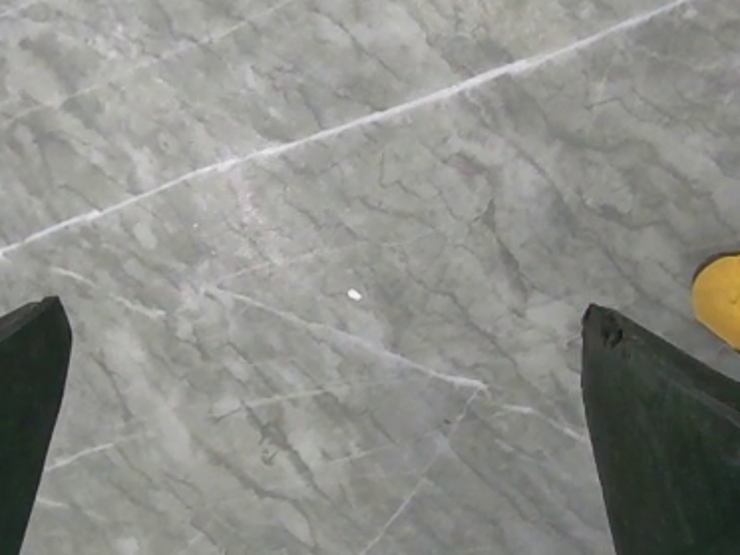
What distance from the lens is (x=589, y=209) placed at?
0.24 meters

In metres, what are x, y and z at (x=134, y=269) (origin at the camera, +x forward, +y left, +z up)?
(0.284, 0.078, 0.003)

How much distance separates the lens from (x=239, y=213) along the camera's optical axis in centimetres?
27.0

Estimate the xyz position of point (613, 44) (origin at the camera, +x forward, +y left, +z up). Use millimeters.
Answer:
(230, -65, 63)

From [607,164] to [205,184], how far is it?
0.12 meters

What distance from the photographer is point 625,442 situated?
0.12 meters

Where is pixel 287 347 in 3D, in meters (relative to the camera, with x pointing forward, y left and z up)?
(0.270, 0.026, -0.021)

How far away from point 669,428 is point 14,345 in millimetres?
90

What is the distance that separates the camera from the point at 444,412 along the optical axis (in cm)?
25.7

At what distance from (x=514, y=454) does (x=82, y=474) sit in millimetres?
149

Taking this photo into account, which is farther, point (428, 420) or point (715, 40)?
point (428, 420)

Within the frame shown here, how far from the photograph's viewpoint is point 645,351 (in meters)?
0.12

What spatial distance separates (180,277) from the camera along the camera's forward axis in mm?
279

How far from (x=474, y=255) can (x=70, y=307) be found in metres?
0.14

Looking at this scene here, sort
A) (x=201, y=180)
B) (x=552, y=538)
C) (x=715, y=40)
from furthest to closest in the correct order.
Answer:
(x=201, y=180) → (x=552, y=538) → (x=715, y=40)

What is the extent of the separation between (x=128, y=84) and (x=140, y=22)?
0.02m

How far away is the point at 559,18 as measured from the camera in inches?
9.16

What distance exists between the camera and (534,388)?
0.813 ft

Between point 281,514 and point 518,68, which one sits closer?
point 518,68

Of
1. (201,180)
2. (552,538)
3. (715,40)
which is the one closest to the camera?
(715,40)

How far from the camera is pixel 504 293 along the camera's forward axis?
0.25m

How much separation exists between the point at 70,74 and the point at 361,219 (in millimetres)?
113

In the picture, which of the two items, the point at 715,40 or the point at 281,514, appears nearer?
the point at 715,40
